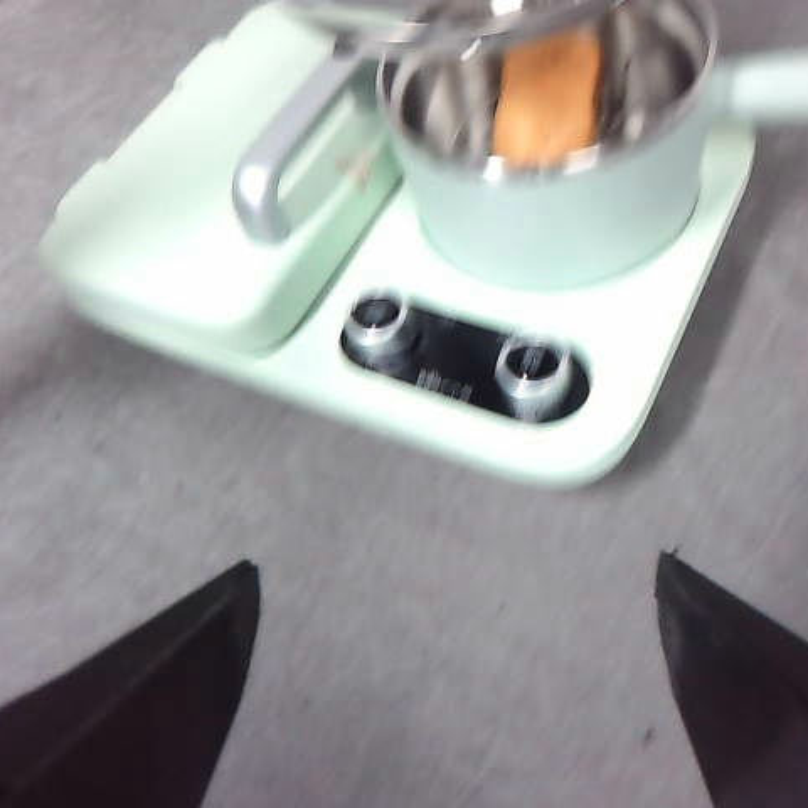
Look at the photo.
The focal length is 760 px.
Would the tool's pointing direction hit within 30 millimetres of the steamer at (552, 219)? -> no
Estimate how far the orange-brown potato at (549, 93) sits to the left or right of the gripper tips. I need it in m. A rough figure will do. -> 0.04 metres right
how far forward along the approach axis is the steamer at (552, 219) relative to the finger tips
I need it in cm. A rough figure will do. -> 24 centimetres
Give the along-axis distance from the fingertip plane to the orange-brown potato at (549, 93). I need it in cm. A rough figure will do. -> 27 centimetres
